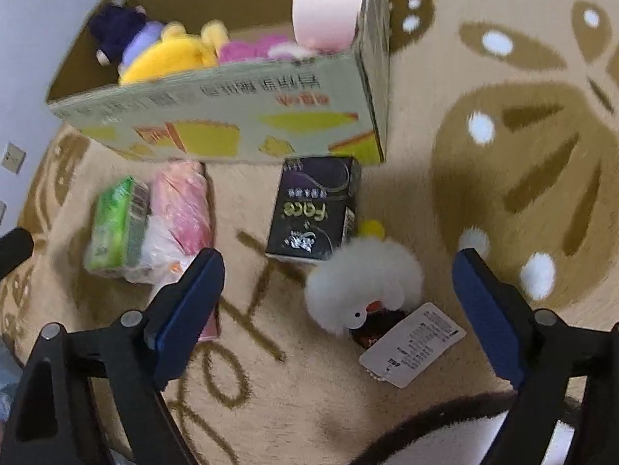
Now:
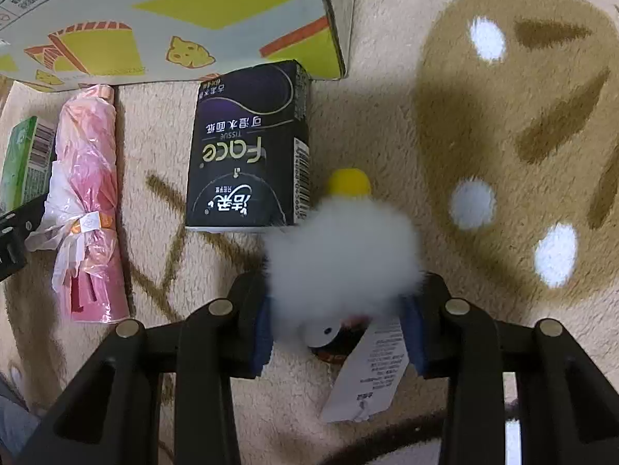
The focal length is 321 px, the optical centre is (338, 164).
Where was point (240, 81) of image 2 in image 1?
[313, 165]
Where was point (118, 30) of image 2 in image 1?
[228, 129]
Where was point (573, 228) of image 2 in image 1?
[550, 256]
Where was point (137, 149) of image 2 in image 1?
[228, 212]
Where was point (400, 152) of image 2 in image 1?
[422, 212]
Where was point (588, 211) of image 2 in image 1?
[563, 243]
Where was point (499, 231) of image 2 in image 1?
[493, 262]
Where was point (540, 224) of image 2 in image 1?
[523, 255]
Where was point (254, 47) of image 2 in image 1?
[324, 144]
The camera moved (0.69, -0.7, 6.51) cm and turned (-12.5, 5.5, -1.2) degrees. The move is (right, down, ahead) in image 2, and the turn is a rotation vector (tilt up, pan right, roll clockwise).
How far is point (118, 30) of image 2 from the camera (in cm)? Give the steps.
In image 1: (228, 129)
Lens distortion: too large to triangulate
Depth by eye ≈ 9.3 cm
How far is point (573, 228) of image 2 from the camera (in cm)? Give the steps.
In image 1: (550, 256)
Lens distortion: too large to triangulate
Depth by eye ≈ 11.2 cm
